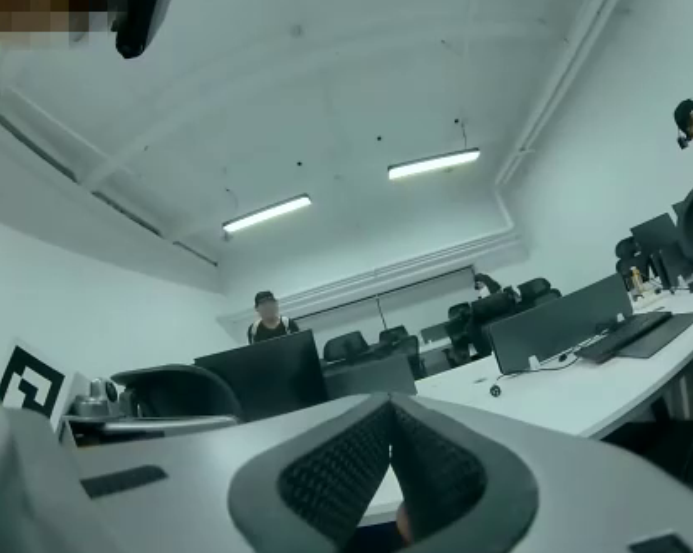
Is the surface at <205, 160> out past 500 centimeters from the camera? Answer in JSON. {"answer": false}
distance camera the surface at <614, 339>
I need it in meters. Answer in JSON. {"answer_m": 0.598}
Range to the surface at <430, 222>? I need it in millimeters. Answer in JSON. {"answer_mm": 3794}
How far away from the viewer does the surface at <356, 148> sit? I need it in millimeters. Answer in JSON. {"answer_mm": 3075}
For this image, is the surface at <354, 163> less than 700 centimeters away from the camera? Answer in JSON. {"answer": true}
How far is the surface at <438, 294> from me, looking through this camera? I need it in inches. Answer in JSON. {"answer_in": 163.2}
